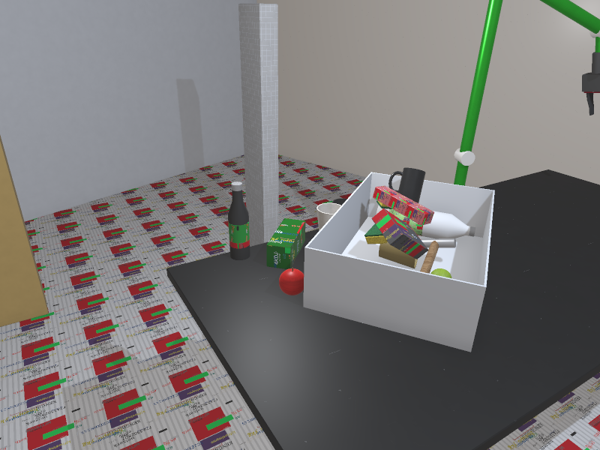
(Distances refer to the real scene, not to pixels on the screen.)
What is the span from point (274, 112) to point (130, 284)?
4.504 feet

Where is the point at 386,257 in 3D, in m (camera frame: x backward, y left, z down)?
(-1.289, -0.251, 0.094)

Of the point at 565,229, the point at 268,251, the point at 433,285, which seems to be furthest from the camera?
the point at 565,229

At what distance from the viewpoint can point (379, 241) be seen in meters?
1.265

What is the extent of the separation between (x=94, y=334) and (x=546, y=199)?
7.353 feet

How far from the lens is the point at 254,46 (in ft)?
8.191

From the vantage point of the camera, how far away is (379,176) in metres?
1.532

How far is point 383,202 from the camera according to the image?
4.545 feet

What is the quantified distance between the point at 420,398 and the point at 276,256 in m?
0.563

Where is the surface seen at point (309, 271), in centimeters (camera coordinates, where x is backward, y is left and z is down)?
(-106.6, -2.2, 11.0)

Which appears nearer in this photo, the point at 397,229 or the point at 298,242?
the point at 397,229

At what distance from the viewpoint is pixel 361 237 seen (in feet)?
4.793

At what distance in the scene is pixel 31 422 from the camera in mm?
1829

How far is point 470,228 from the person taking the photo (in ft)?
4.608

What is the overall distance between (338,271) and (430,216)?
413 mm

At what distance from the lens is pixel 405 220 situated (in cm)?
144.4

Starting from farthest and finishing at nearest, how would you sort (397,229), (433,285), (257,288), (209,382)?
1. (209,382)
2. (257,288)
3. (397,229)
4. (433,285)

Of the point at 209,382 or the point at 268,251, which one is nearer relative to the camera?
the point at 268,251

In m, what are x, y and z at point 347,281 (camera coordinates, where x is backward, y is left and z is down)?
(-1.034, -0.111, 0.132)

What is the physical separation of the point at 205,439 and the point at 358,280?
1165 mm

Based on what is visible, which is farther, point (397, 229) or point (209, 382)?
point (209, 382)

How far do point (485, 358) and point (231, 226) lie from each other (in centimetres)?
73.4

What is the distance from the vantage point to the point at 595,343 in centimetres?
101.3
